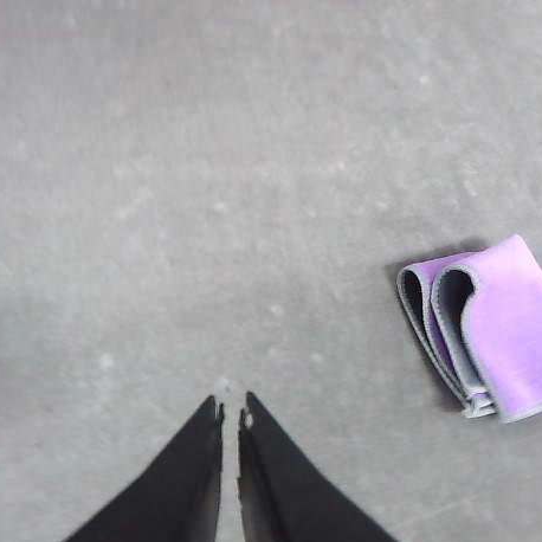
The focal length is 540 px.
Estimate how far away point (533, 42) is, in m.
0.635
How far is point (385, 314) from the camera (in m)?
0.417
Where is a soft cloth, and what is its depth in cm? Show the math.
Position in the image: (483, 310)
Opposite edges: (461, 254), (524, 417)
Size in the image = √((524 − 461)² + (417 − 254)²) = 175 px
Real size ≈ 12.9 cm
Distance = focal length × real size / size in the image = 540 × 12.9 / 175 = 39.8 cm
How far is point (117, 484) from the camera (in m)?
0.312
